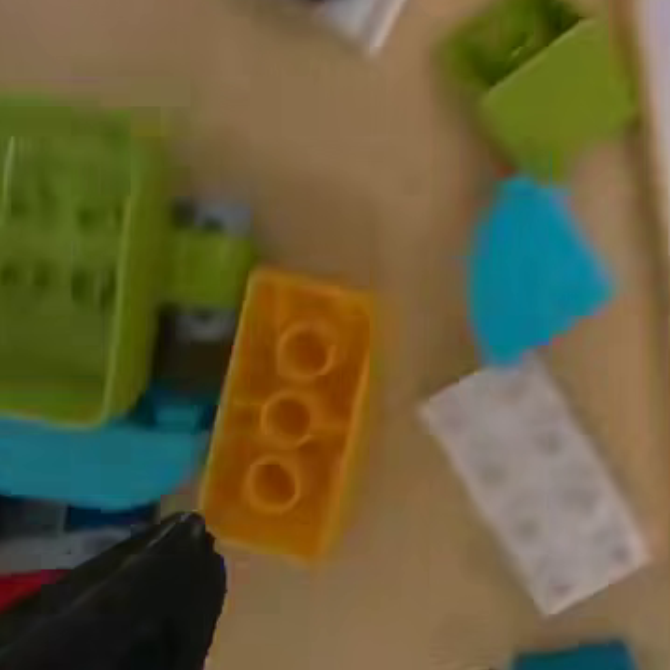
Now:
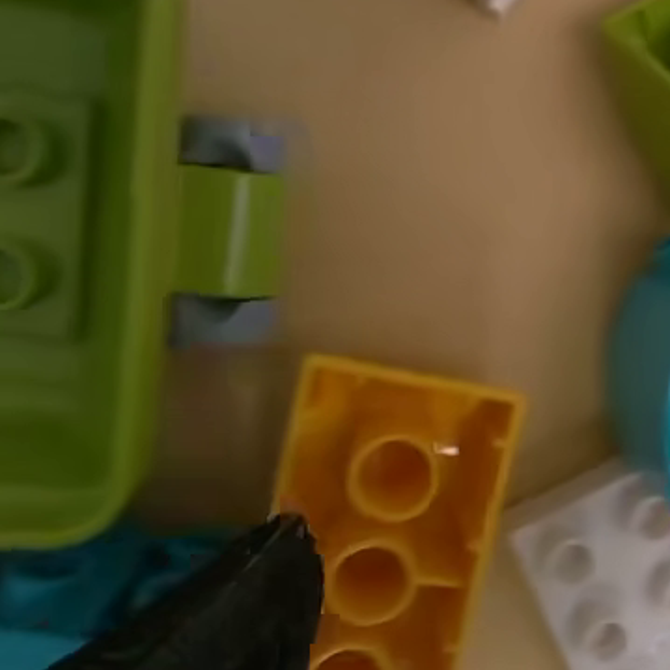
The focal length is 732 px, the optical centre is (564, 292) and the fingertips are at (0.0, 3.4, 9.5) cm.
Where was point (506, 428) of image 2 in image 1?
[372, 313]
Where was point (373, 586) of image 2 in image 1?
[290, 424]
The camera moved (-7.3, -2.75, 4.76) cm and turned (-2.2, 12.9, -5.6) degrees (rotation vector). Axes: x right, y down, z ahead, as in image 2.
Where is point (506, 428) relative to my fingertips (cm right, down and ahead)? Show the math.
Match in image 1: (372, 313)
Lens distortion: small
With the camera's turn undone = (372, 313) rotated by (2.2, -12.9, 5.6) degrees = (182, 256)
Parallax in x = 182 - 506 = -324 px
Pixels from centre = 182 - 564 = -382 px
Depth = (focal length · move right - pixels from centre · move ahead) / parallax = (732 · (-7.3) - (-382) · 4.76) / (-324) = (-5343.6 - (-1818.32)) / (-324) = -3525.28 / (-324) = 10.9 cm
Right of the camera = (x - centre x) · depth / focal length = (506 - 564) · 10.9 / 732 = -0.9 cm
Down from the camera = (y - centre y) · depth / focal length = (428 - 292) · 10.9 / 732 = 2.0 cm
From the fingertips = (right, down, depth) - fingertips = (-0.9, 2.0, 10.9) - (0.0, 3.4, 9.5) = (-0.9, -1.4, 1.4) cm
Between the fingers? no
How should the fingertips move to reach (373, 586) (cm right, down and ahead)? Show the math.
Match in image 1: (290, 424)
Lens distortion: small
With the camera's turn undone = (290, 424) rotated by (2.2, -12.9, 5.6) degrees = (71, 370)
Parallax in x = 71 - 373 = -302 px
Pixels from centre = 71 - 564 = -493 px
Depth = (focal length · move right - pixels from centre · move ahead) / parallax = (732 · (-7.3) - (-493) · 4.76) / (-302) = (-5343.6 - (-2346.68)) / (-302) = -2996.92 / (-302) = 9.9 cm
Right of the camera = (x - centre x) · depth / focal length = (373 - 564) · 9.9 / 732 = -2.6 cm
Down from the camera = (y - centre y) · depth / focal length = (586 - 292) · 9.9 / 732 = 4.0 cm
From the fingertips = (right, down, depth) - fingertips = (-2.6, 4.0, 9.9) - (0.0, 3.4, 9.5) = (-2.6, 0.6, 0.4) cm
Between the fingers? maybe
